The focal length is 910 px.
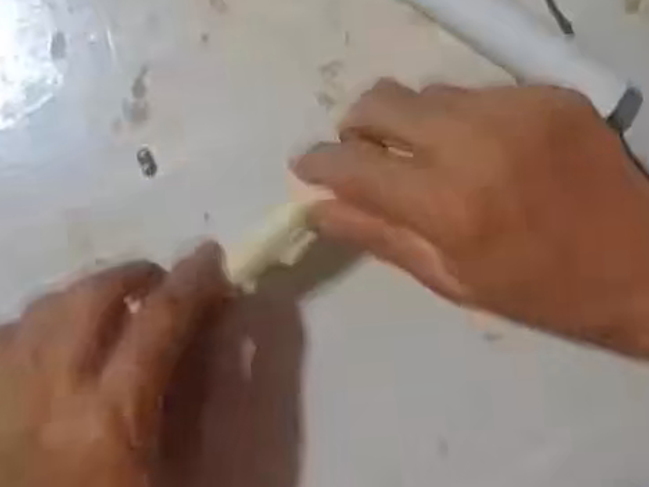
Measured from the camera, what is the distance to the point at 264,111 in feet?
1.312

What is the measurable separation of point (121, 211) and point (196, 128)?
0.164 feet

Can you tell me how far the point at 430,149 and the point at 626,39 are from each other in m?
0.159

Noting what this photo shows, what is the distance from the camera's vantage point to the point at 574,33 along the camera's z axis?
397 millimetres

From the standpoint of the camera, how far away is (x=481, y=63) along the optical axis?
385 millimetres

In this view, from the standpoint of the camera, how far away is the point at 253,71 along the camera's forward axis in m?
0.398

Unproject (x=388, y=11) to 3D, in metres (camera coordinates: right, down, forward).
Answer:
(0.028, -0.102, 0.391)

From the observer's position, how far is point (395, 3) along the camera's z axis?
0.391 m

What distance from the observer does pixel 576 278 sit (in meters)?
0.287

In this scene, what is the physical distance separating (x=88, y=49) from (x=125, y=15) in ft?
0.072

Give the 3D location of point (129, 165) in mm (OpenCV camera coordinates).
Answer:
(-86, -35, 403)

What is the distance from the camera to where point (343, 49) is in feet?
1.287

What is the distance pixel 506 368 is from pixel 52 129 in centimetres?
24.7

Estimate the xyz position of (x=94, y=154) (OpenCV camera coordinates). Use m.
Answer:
(-0.101, -0.040, 0.402)

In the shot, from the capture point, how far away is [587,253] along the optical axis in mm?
285

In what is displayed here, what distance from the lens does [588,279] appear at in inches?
11.29
